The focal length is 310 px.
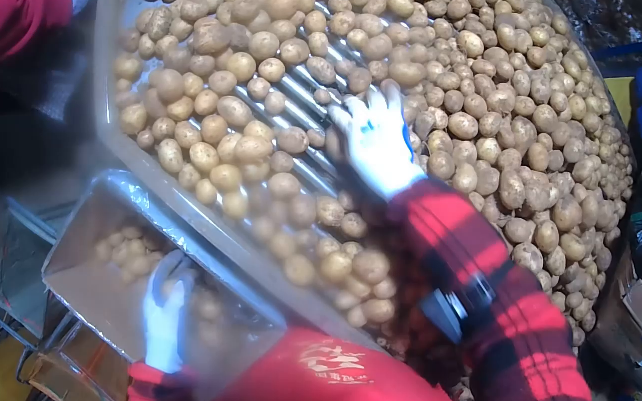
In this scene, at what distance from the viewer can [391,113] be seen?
39.6 centimetres

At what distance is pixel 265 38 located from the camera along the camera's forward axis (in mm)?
416

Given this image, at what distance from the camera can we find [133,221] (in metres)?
0.618

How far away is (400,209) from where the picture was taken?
1.134ft

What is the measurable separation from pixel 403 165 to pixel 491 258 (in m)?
0.157

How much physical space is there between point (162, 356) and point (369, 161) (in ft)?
1.175

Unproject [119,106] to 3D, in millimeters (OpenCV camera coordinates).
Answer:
(-309, -150, 390)

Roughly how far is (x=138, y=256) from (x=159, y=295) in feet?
1.137

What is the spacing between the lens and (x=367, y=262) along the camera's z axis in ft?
1.445

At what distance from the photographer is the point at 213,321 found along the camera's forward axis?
641mm

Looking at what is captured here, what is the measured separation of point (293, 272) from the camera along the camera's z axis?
1.463 ft

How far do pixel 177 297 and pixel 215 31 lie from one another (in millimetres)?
372

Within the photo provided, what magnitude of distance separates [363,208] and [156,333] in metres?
0.340

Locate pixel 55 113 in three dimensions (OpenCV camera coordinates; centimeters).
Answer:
(-64.5, -22.5, 52.7)

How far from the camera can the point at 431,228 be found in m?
0.317

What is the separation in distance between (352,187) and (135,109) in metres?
0.356

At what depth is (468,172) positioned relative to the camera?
0.429 m

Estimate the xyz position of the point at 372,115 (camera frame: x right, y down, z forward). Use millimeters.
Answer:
(69, -112, 396)

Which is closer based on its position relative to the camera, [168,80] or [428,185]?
[428,185]
